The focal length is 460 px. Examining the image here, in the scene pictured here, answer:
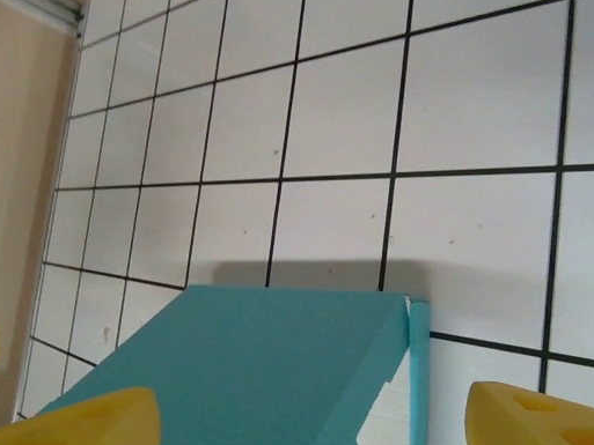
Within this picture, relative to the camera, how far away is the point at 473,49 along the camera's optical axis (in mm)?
289

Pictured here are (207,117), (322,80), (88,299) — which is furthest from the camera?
(88,299)

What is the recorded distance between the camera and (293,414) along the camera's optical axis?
0.659ft

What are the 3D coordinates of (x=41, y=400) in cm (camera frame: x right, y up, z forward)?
(-32.0, -22.3, 55.9)

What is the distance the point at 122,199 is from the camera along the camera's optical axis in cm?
51.6

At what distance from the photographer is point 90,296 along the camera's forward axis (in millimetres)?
523

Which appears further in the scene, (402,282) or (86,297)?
(86,297)

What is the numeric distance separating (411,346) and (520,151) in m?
0.13

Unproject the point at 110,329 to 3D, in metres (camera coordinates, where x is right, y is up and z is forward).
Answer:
(-0.200, -0.116, 0.487)

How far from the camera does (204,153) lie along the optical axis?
43.8cm

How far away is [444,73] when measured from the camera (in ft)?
0.98

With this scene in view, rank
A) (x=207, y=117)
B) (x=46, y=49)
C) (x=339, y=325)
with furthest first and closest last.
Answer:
1. (x=46, y=49)
2. (x=207, y=117)
3. (x=339, y=325)

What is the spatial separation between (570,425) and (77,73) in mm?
709

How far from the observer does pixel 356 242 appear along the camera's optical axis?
31.8 cm

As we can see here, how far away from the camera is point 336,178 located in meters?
0.34

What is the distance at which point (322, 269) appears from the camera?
1.087ft

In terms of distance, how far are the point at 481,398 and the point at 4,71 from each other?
2.548 feet

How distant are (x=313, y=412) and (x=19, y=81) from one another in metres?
0.70

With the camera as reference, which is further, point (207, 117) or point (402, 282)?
point (207, 117)

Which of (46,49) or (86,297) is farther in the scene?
(46,49)

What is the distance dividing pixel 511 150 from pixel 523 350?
11.3 cm

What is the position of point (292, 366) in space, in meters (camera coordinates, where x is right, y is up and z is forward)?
(-0.002, -0.073, 0.229)

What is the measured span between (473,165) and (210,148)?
24.7cm
